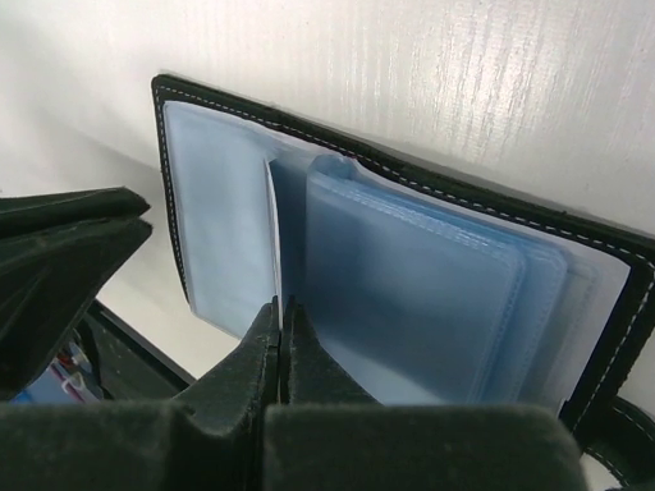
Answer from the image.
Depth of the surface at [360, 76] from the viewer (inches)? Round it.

About 5 inches

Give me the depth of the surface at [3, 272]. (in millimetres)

About 155 millimetres

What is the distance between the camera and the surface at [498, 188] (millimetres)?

About 110 millimetres

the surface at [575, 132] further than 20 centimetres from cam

No

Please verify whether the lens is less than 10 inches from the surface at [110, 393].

No

